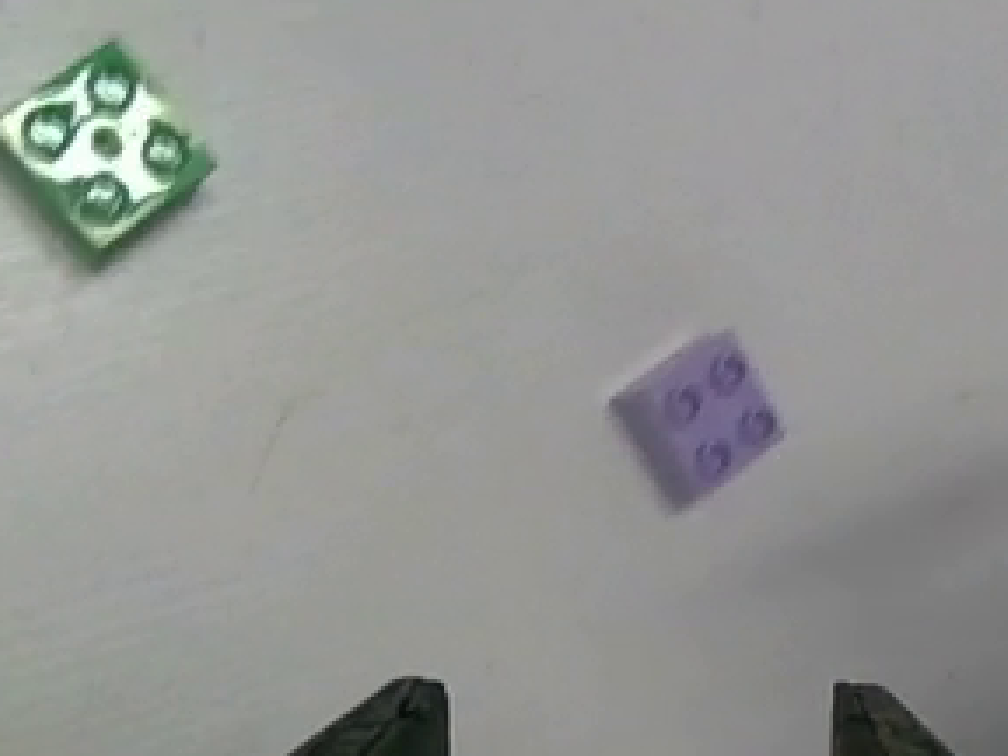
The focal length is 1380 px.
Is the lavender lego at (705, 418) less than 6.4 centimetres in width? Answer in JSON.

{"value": true}

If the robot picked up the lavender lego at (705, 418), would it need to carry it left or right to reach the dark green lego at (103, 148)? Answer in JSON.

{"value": "left"}

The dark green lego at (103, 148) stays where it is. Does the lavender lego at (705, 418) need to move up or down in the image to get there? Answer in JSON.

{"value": "up"}

